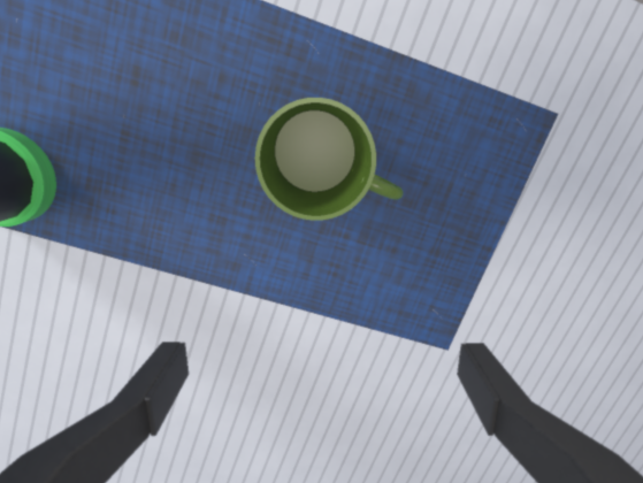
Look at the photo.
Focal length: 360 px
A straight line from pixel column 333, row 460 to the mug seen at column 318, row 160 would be 368 mm long.
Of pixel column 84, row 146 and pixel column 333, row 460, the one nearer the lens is pixel column 84, row 146.
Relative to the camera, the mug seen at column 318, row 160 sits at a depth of 347 mm.
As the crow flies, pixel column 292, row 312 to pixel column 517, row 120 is 299 mm.
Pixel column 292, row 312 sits 400 mm from the camera.
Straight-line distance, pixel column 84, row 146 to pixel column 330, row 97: 235 mm.
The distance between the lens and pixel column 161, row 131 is 340 mm.
